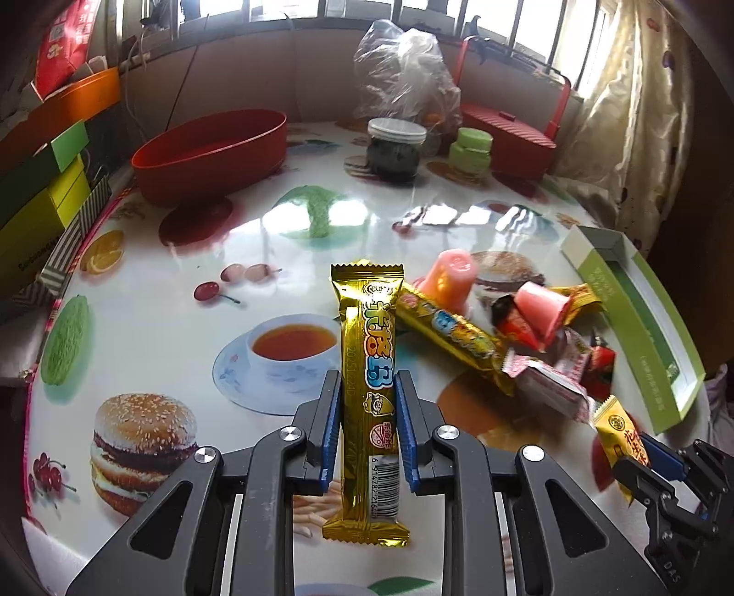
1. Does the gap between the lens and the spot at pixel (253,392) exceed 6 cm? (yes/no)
yes
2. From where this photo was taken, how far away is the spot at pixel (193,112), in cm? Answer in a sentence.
The estimated depth of the spot at pixel (193,112) from the camera is 36.3 cm.
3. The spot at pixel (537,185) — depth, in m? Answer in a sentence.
The camera is separated from the spot at pixel (537,185) by 0.381 m.
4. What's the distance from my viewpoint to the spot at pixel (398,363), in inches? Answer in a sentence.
In camera coordinates, the spot at pixel (398,363) has a depth of 6.6 in.
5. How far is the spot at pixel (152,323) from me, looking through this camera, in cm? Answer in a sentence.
The spot at pixel (152,323) is at a depth of 16.3 cm.
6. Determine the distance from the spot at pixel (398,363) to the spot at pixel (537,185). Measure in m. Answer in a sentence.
The distance separating the spot at pixel (398,363) and the spot at pixel (537,185) is roughly 0.423 m.
